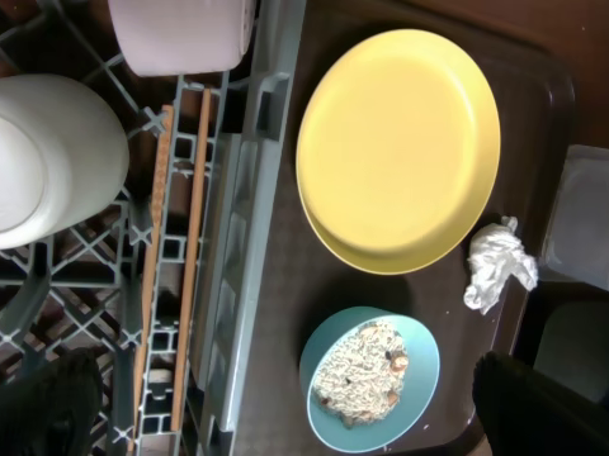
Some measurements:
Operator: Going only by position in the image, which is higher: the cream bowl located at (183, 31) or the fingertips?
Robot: The cream bowl located at (183, 31).
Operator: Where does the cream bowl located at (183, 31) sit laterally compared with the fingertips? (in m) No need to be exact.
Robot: 0.04 metres to the left.
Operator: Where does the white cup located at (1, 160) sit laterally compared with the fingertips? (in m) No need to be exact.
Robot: 0.10 metres to the left.
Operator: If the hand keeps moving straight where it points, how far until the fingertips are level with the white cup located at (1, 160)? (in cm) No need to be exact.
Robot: 6 centimetres.
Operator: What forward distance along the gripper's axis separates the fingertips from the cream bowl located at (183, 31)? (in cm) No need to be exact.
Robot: 12 centimetres.
